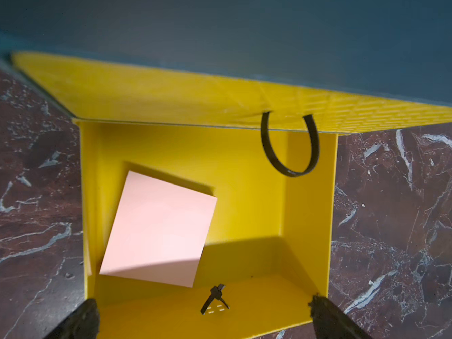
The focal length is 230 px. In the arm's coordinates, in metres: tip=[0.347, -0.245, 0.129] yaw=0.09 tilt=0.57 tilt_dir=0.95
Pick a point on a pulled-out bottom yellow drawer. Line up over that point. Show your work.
Pulled-out bottom yellow drawer: at (265, 254)
Where the gripper would land: (158, 237)
Offset right in the picture: about 0.114 m
Offset up in the picture: about -0.034 m
Picture right, in the arm's axes = (cos(yaw), sin(yaw)) = (cos(0.09), sin(0.09)) = (0.996, 0.090)
Picture up, in the arm's axes = (-sin(yaw), cos(yaw)) = (-0.090, 0.996)
Move = offset right * picture right + offset up * picture up = 0.114 * (0.996, 0.090) + (-0.034) * (-0.090, 0.996) = (0.117, -0.024) m
New position = tip + move = (0.347, -0.245) + (0.117, -0.024) = (0.464, -0.269) m
Distance to move = sqrt(0.117^2 + (-0.024)^2) = 0.119 m
Lined up before moving (within 0.02 m)? 0.119 >= 0.02, so no
